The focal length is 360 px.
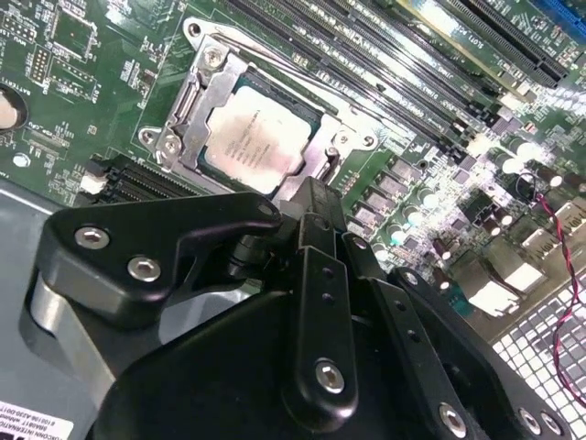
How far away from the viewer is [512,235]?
0.204 m

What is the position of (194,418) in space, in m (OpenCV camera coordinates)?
(-0.015, 0.031, 0.055)

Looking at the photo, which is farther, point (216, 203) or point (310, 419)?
point (216, 203)

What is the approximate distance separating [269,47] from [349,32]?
0.116 ft

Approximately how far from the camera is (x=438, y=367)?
80 millimetres

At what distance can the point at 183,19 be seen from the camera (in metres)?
0.157

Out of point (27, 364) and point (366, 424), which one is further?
point (27, 364)

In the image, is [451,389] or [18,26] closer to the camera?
[451,389]

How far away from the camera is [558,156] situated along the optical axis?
186 millimetres

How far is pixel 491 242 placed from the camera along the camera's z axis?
211mm

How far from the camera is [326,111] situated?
0.168m

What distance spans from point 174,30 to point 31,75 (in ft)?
0.241

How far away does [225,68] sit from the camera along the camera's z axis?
0.527 ft

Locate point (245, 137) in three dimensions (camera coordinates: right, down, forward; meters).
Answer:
(-0.022, -0.038, 0.174)

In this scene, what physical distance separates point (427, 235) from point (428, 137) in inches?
2.34

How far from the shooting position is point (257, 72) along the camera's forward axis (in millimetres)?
164

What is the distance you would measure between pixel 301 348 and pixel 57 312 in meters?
0.050
